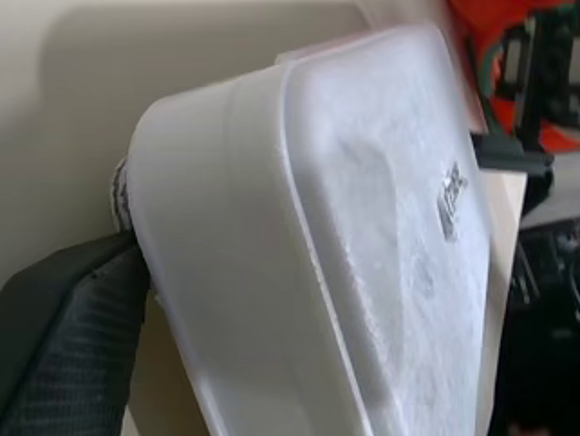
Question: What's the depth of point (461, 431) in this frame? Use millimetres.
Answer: Roughly 117 millimeters from the viewpoint.

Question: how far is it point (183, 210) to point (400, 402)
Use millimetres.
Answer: 37 millimeters

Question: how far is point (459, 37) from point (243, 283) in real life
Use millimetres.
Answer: They're about 408 millimeters apart.

